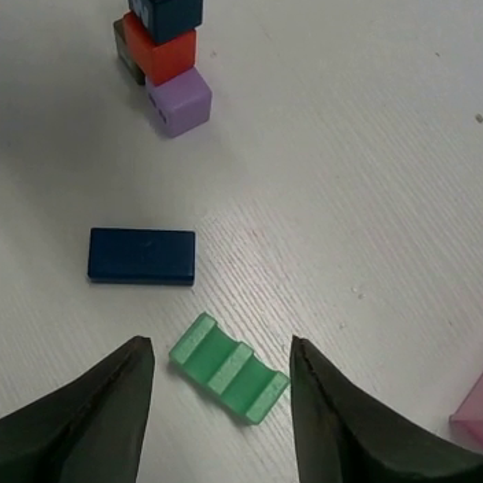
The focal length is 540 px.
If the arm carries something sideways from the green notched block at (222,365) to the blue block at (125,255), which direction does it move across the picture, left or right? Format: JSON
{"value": "left"}
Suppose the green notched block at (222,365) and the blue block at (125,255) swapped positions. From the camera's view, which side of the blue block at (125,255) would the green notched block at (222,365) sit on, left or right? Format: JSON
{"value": "left"}
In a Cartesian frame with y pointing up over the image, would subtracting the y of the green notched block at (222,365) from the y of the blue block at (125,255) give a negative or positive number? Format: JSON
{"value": "positive"}
